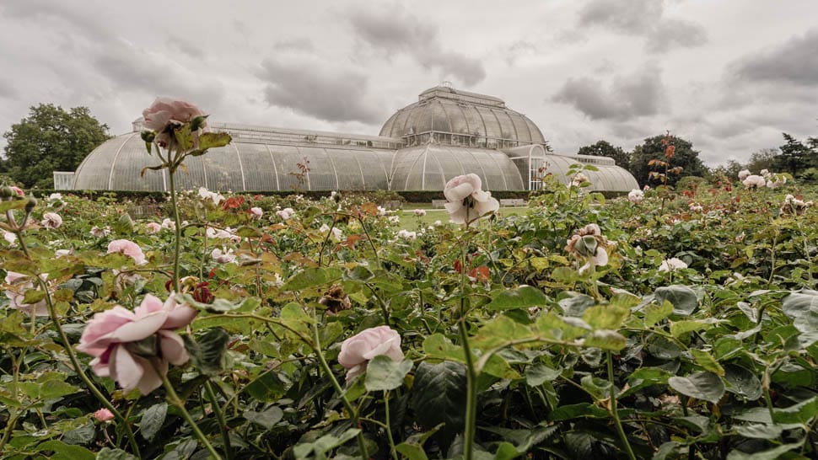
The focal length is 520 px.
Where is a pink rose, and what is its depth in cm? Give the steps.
Position in the image: (137, 342)
Opposite edges: (89, 363), (195, 317)
Span in pixels = √((195 − 89)² + (363 − 317)²) = 116 px
Actual span ≈ 9.5 cm
Depth = focal length × actual span ÷ span in pixels = 520 × 9.5 ÷ 116 = 42.6 cm
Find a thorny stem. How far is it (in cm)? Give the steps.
Position in the image: (83, 373)
Opposite edges: (20, 240), (140, 457)
Span in pixels = √((140 − 20)² + (457 − 240)²) = 248 px
Actual span ≈ 21.8 cm
Depth = focal length × actual span ÷ span in pixels = 520 × 21.8 ÷ 248 = 45.7 cm
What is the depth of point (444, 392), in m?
0.445
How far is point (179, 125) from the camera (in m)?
0.464
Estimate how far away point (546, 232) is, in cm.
64.8
